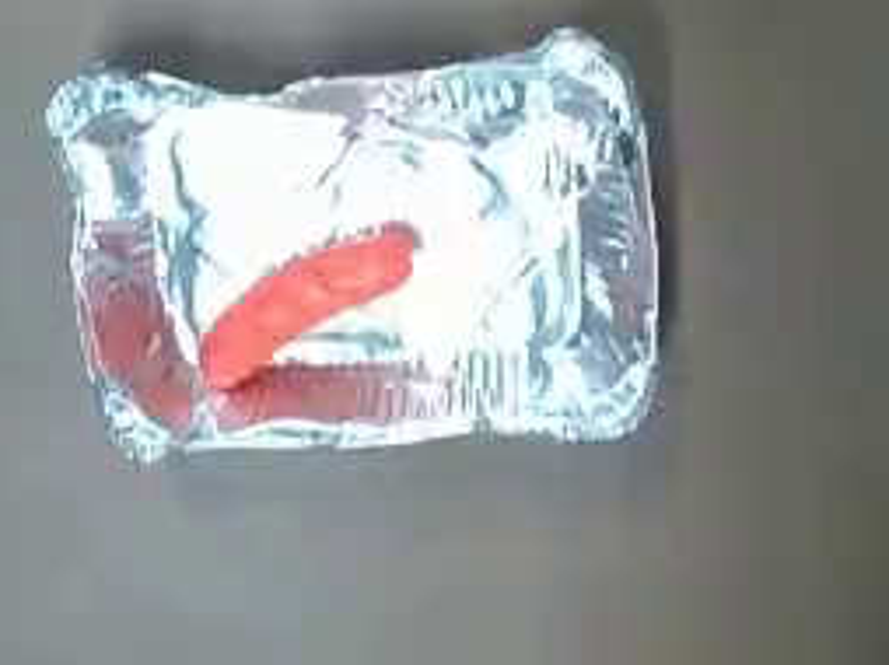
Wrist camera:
Operator: How much length does the foil pan have?
Robot: 23.1 cm
